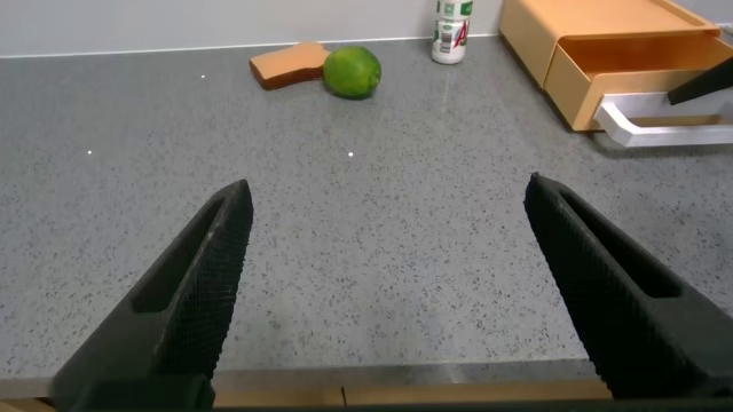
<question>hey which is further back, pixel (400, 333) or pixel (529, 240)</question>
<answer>pixel (529, 240)</answer>
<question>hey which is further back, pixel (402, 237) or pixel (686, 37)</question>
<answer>pixel (686, 37)</answer>
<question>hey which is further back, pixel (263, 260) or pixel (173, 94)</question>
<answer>pixel (173, 94)</answer>
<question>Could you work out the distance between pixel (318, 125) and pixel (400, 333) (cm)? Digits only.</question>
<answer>28.6</answer>
